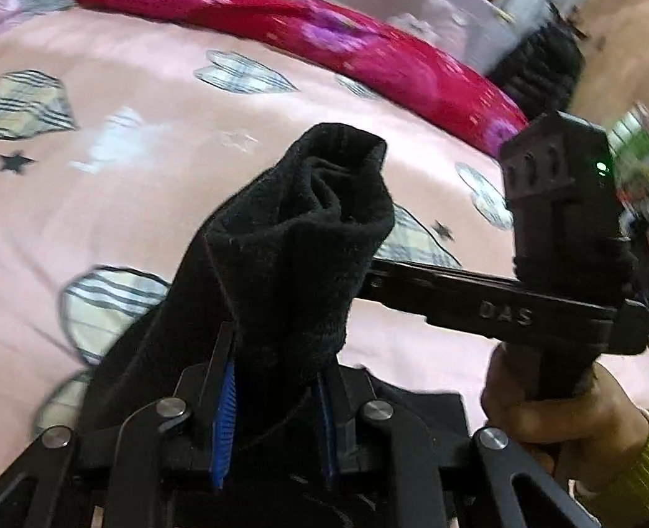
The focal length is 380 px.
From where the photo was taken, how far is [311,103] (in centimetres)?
71.5

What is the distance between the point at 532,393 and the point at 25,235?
16.01 inches

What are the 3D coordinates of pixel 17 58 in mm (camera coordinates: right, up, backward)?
(-499, 336, -412)

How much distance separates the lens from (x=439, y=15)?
151.3cm

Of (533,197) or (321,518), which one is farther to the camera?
(321,518)

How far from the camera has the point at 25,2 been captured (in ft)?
1.516

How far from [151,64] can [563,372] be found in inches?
28.00

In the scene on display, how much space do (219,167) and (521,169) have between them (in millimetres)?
378

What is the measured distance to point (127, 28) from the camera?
0.622 metres

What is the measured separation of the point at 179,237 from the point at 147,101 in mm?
270

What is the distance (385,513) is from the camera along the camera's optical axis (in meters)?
0.056

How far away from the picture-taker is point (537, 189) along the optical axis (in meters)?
0.171

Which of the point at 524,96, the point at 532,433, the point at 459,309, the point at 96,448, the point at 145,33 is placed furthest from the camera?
the point at 524,96

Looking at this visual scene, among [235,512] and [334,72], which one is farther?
[334,72]

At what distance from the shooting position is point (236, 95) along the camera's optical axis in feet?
2.003

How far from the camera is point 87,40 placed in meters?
0.531

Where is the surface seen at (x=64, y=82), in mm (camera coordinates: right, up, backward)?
(-383, 269, -430)

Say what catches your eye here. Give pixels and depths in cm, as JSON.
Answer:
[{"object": "red floral quilt", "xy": [296, 12], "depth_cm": 83.3}, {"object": "black pants", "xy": [296, 255], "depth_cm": 8.7}]
